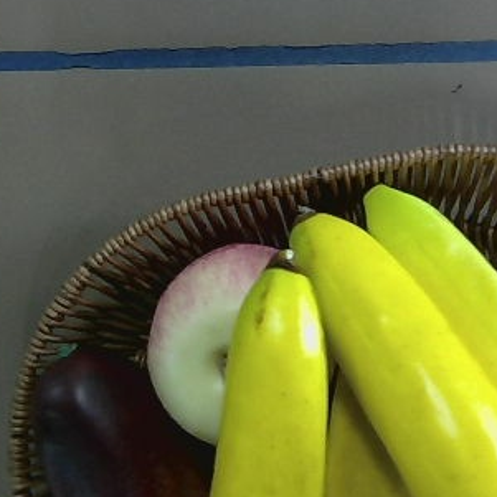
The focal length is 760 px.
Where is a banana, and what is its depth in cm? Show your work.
Location: (471, 469)
Opposite edges: (368, 418), (474, 360)
Span in the image = √((474 − 368)² + (418 − 360)²) = 121 px
Physical span ≈ 4.1 cm
Depth = focal length × physical span ÷ span in the image = 760 × 4.1 ÷ 121 = 25.8 cm
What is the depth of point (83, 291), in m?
0.34
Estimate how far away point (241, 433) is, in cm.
25.5
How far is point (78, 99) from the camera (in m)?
0.38
